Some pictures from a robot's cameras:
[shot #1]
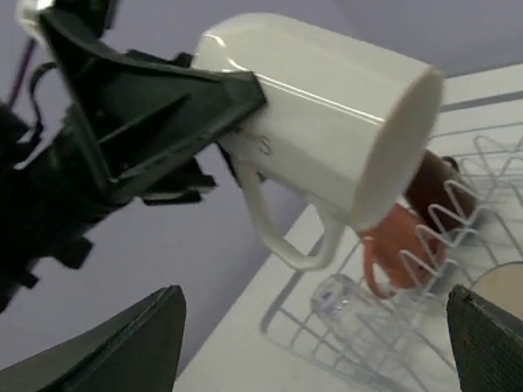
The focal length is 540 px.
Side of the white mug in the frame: right.
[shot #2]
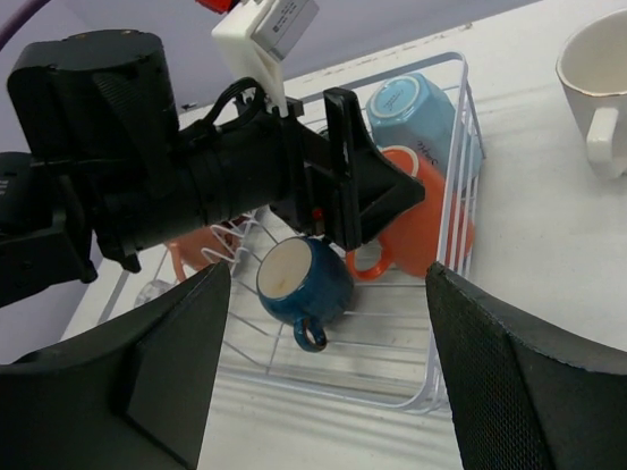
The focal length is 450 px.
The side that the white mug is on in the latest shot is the right.
